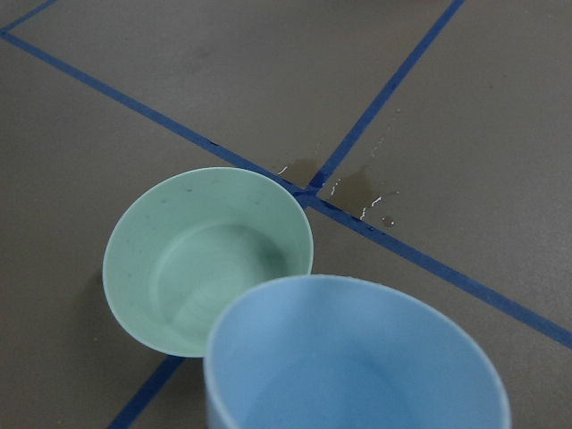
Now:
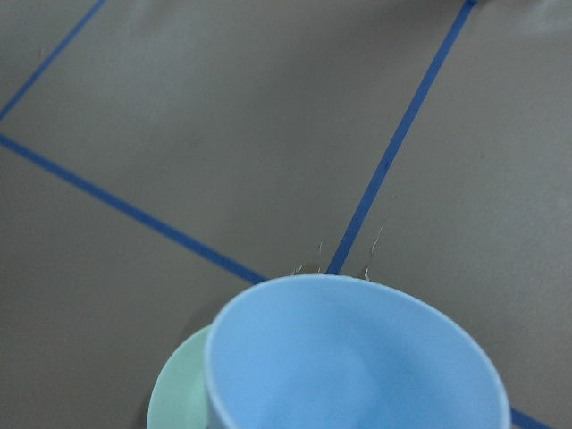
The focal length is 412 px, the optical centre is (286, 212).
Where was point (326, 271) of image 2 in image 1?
[323, 166]
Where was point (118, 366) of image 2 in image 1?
[86, 233]
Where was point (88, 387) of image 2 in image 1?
[49, 250]
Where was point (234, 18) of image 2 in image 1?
out of view
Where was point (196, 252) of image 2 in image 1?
[189, 141]
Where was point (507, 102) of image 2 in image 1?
[514, 47]
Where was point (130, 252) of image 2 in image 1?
[121, 136]
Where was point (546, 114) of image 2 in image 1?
[553, 59]
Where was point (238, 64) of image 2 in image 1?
out of view
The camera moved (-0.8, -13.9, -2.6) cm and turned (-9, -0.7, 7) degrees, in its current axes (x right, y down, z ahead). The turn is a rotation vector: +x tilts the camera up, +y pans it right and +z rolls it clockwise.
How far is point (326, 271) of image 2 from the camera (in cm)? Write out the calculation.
Match in image 1: (323, 166)
Lens distortion: small
Without the rotation = (323, 166) rotated by (9, 0.7, -7) degrees = (319, 94)
Disparity in y = 94 − 271 = -177 px
Pixels from centre = 94 − 212 = -118 px
Depth = (focal length × move down − pixels from centre × move ahead) / disparity = (412 × (-13.9) − (-118) × (-2.6)) / (-177) = (-5726.8 − 306.8) / (-177) = -6033.6 / (-177) = 34.1 cm
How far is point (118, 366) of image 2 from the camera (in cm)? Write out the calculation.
Match in image 1: (86, 233)
Lens distortion: small
Without the rotation = (86, 233) rotated by (9, 0.7, -7) degrees = (92, 192)
Disparity in y = 192 − 366 = -174 px
Pixels from centre = 192 − 212 = -20 px
Depth = (focal length × move down − pixels from centre × move ahead) / disparity = (412 × (-13.9) − (-20) × (-2.6)) / (-174) = (-5726.8 − 52) / (-174) = -5778.8 / (-174) = 33.2 cm
